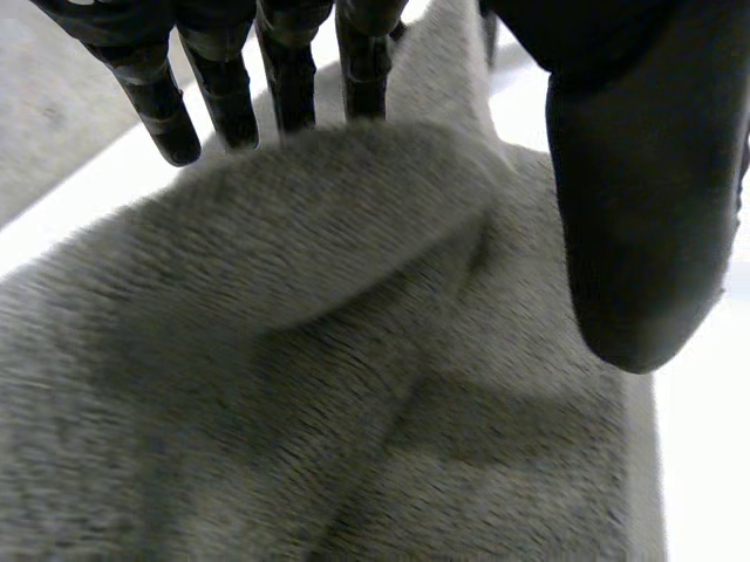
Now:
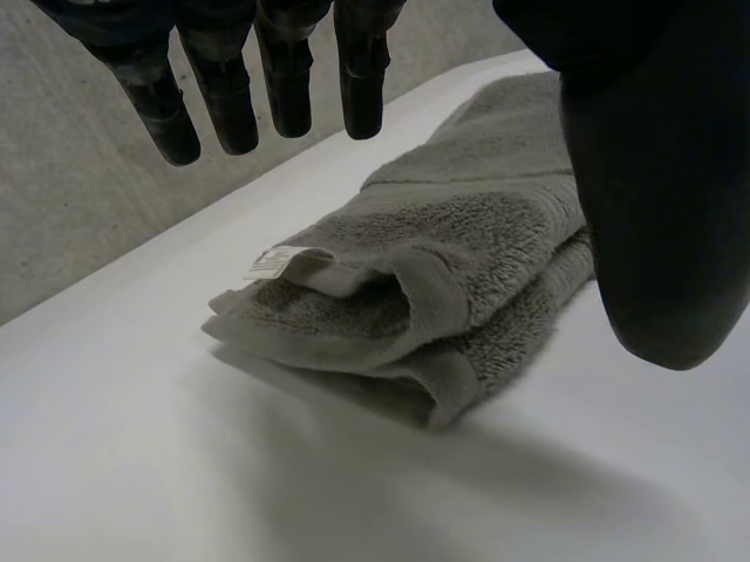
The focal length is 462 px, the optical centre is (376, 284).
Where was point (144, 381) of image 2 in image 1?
out of view
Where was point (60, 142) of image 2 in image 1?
out of view
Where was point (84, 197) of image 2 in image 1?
out of view
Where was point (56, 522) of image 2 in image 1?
out of view
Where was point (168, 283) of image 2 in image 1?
out of view
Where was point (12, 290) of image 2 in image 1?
out of view
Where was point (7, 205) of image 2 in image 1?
out of view
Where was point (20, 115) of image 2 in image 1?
out of view
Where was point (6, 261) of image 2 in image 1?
out of view
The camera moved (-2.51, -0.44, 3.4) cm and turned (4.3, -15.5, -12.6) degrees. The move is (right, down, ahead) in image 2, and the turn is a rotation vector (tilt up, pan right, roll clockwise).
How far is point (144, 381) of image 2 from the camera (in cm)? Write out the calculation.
Match in image 1: out of view, so can't triangulate
Estimated depth: about 35.1 cm
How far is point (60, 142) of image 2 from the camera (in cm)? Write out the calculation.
Match in image 1: out of view, so can't triangulate
Estimated depth: about 55.5 cm
